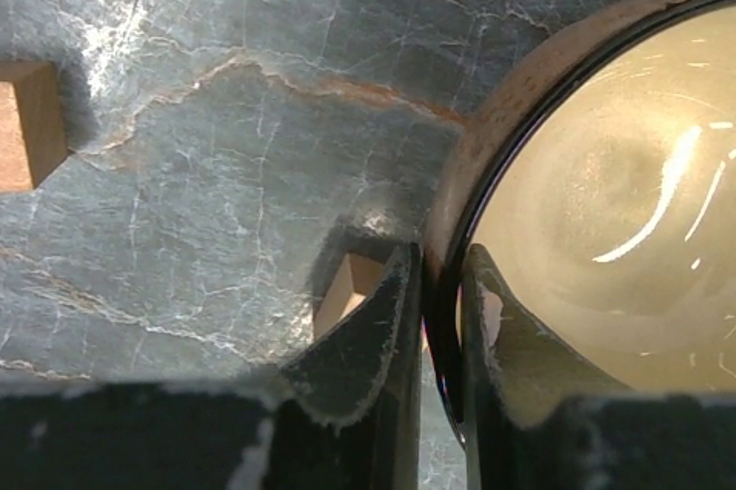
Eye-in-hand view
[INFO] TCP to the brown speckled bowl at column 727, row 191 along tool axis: 0.033 m.
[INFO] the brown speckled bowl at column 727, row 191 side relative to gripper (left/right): Right.
